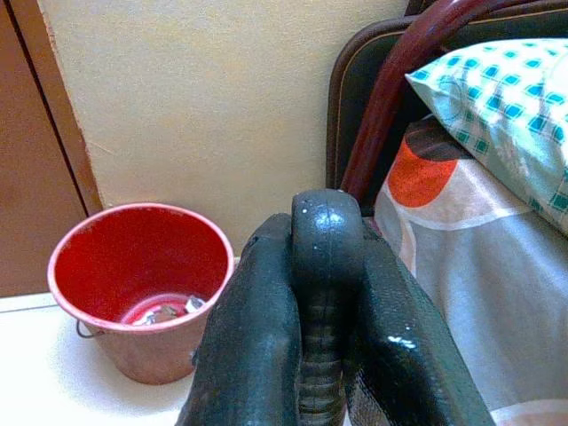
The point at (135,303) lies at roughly 77 cm from the camera.
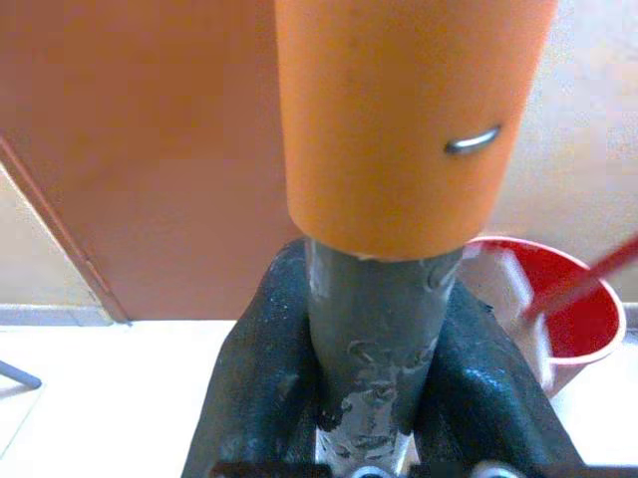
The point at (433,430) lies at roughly 7 cm from the camera.
